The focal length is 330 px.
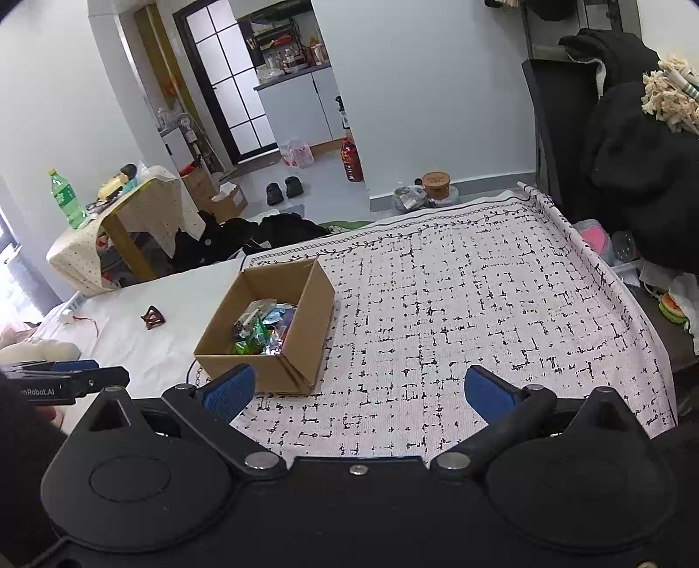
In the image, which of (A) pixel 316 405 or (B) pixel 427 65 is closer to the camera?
(A) pixel 316 405

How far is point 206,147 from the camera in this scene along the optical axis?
9.699 ft

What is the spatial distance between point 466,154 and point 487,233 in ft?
3.655

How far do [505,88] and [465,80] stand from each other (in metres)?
0.204

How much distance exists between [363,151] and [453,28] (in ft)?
2.559

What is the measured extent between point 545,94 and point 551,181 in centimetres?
16.8

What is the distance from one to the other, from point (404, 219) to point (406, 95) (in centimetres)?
97.3

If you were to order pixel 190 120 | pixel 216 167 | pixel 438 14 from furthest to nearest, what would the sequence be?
pixel 216 167 → pixel 190 120 → pixel 438 14

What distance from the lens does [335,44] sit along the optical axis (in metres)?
1.169

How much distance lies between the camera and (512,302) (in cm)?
45.6

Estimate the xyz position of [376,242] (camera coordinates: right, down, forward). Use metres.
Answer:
(0.037, -0.095, 0.682)

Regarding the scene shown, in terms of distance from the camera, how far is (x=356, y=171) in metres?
1.983

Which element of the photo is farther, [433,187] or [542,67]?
[433,187]

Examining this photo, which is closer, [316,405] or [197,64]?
[316,405]

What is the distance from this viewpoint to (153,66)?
7.459 feet

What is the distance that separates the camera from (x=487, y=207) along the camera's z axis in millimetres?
647

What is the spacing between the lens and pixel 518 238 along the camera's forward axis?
1.820 feet

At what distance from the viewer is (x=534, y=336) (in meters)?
0.404

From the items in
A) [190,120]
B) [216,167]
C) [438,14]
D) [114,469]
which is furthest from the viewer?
[216,167]

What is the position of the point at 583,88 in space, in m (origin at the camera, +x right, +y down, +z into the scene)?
(0.440, -0.390, 0.436)

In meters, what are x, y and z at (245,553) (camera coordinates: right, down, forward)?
(-0.016, 0.038, 0.033)

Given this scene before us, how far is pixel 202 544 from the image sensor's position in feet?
0.108

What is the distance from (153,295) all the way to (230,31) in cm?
298.7
